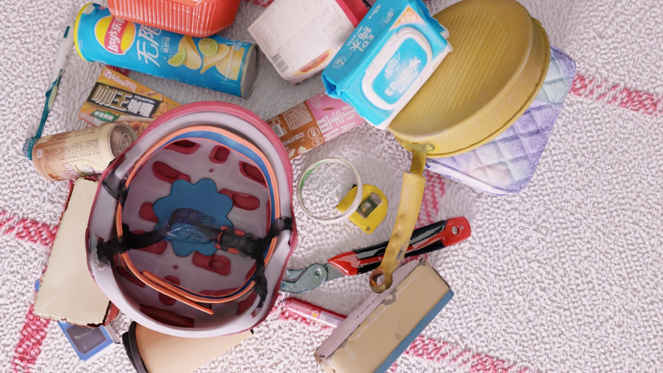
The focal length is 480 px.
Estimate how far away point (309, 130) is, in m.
0.565
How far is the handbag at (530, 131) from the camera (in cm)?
58.8
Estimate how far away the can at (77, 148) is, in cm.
57.9
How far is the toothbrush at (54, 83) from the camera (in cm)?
61.8
